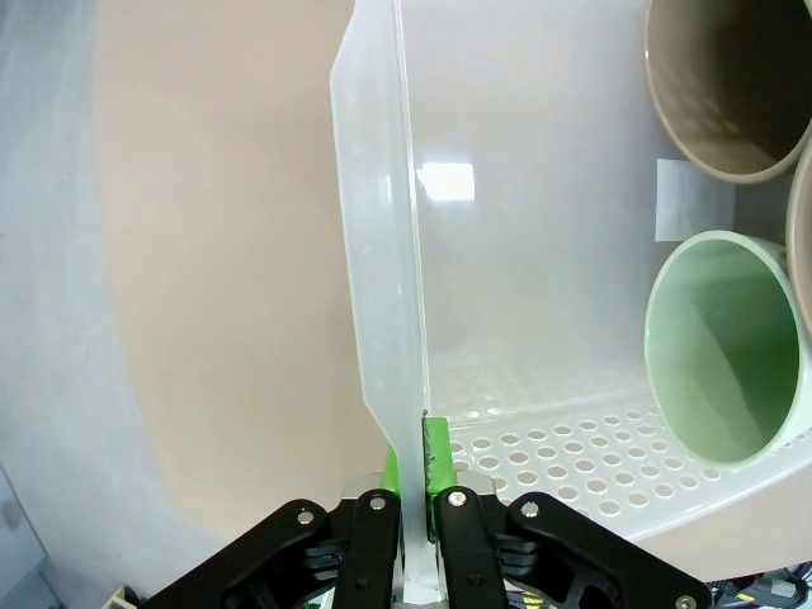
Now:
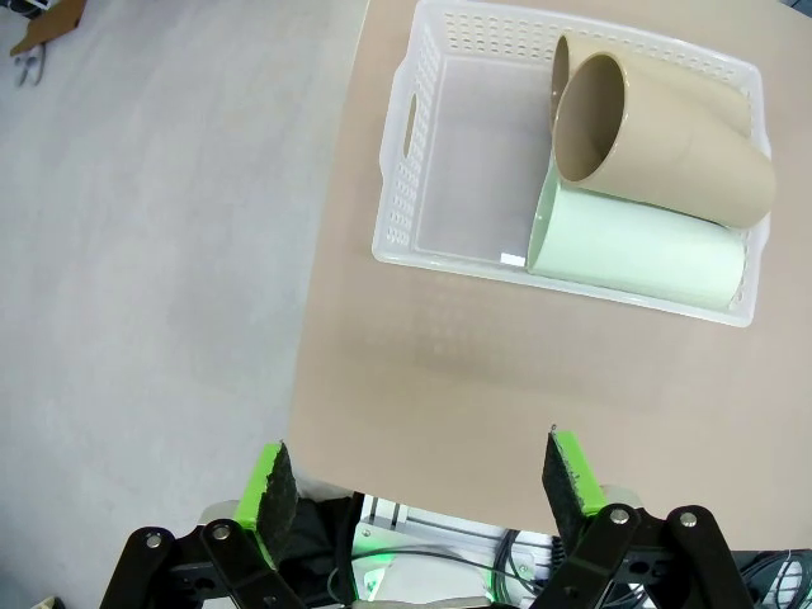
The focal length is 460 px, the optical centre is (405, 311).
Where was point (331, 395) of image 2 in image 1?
[185, 464]
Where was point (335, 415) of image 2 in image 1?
[196, 482]
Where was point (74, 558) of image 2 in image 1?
[126, 547]
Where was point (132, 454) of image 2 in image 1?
[146, 440]
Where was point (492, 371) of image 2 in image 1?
[327, 435]
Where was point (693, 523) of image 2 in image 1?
on the gripper
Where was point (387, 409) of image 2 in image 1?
[237, 476]
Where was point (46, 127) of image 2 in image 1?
out of view
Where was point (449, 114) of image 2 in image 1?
[191, 113]
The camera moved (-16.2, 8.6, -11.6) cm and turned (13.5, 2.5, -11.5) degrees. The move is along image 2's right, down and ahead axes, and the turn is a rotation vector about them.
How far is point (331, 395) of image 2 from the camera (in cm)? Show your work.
In image 1: (185, 464)
Lens distortion: too large to triangulate
Depth by eye ≈ 41.6 cm
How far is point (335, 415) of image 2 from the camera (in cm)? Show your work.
In image 1: (196, 482)
Lens distortion: too large to triangulate
Depth by eye ≈ 41.6 cm
